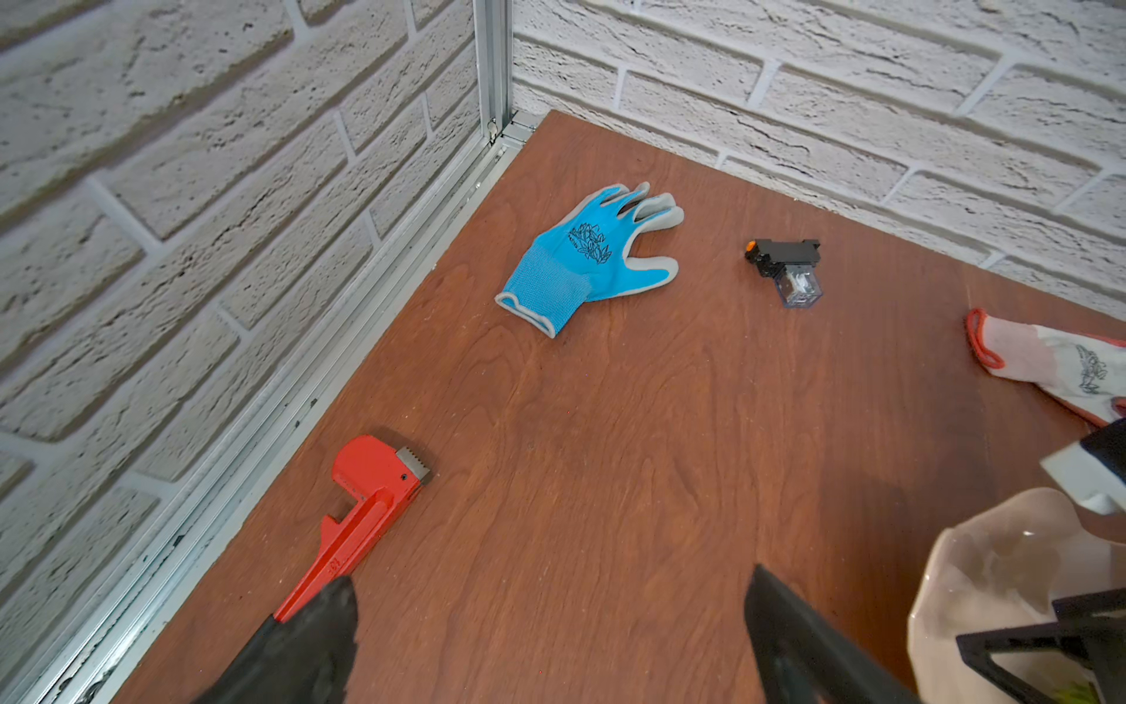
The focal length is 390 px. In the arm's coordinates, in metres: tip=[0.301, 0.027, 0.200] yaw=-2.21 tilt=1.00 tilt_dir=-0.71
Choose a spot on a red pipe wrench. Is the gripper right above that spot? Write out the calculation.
Red pipe wrench: at (359, 511)
Where the gripper would land: (523, 599)
Offset right in the picture ≈ -0.110 m
Offset up in the picture ≈ 0.047 m
Picture right, in the arm's axes = (cos(yaw), sin(yaw)) = (cos(-2.21), sin(-2.21)) = (-0.597, -0.803)
Picture up, in the arm's axes = (-sin(yaw), cos(yaw)) = (0.803, -0.597)
Move = offset right * picture right + offset up * picture up = -0.110 * (-0.597, -0.803) + 0.047 * (0.803, -0.597) = (0.103, 0.060) m
Goal = tip + move = (0.301, 0.027) + (0.103, 0.060) = (0.404, 0.087) m
Distance to move = sqrt(0.103^2 + 0.060^2) = 0.119 m
Lined up (within 0.02 m)? 0.119 >= 0.02, so no
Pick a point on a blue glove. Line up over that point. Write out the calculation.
Blue glove: at (587, 257)
Where the gripper would land: (523, 599)
Offset right in the picture ≈ 0.052 m
Offset up in the picture ≈ 0.273 m
Picture right, in the arm's axes = (cos(yaw), sin(yaw)) = (cos(-2.21), sin(-2.21)) = (-0.597, -0.803)
Picture up, in the arm's axes = (-sin(yaw), cos(yaw)) = (0.803, -0.597)
Move = offset right * picture right + offset up * picture up = 0.052 * (-0.597, -0.803) + 0.273 * (0.803, -0.597) = (0.188, -0.205) m
Goal = tip + move = (0.301, 0.027) + (0.188, -0.205) = (0.489, -0.178) m
Distance to move = sqrt(0.188^2 + (-0.205)^2) = 0.278 m
Already lined up (within 0.02 m)? 0.278 >= 0.02, so no
